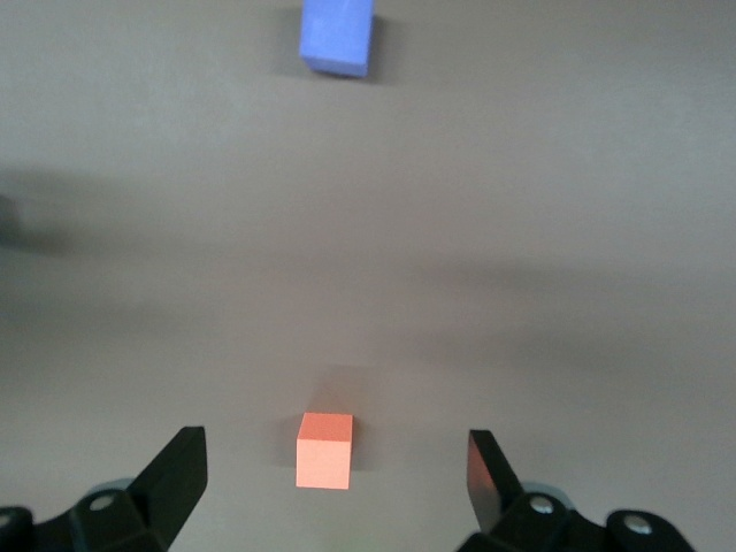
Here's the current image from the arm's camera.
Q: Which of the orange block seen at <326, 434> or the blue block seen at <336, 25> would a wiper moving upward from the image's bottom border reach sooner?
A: the orange block
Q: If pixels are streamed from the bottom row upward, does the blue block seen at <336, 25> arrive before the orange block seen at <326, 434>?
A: no
